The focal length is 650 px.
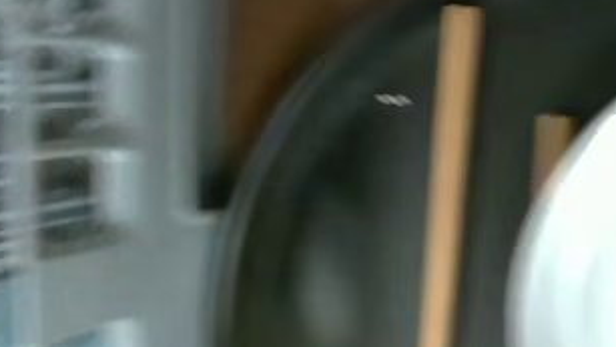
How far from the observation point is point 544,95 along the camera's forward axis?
0.702 ft

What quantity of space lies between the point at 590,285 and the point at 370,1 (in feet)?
0.443

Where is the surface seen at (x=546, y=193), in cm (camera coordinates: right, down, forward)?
(8.3, 0.7, 21.9)

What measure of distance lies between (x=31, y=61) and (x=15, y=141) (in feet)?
0.091

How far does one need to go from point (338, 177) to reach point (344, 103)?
0.032m

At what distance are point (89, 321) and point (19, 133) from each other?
0.257 feet

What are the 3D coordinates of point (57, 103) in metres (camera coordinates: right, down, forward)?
(-0.088, -0.025, 0.244)

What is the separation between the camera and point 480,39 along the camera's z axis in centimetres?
22.5

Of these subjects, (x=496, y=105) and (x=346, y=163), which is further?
(x=346, y=163)

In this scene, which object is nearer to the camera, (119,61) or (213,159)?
(119,61)

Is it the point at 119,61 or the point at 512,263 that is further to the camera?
the point at 119,61

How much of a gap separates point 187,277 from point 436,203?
11.8 cm

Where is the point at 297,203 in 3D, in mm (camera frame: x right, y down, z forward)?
(-3, 13, 290)

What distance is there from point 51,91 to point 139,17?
0.043 meters

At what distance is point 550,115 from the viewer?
0.702 ft

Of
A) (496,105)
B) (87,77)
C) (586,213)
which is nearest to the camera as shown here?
(586,213)

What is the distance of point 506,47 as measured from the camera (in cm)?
22.0

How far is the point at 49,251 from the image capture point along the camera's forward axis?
24.7 centimetres

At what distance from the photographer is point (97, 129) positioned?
0.843 ft

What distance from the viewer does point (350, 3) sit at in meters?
0.262

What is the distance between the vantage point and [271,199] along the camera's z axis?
0.290 metres

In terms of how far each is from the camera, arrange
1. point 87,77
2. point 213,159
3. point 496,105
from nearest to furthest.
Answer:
point 496,105
point 87,77
point 213,159

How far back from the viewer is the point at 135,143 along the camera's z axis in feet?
0.867
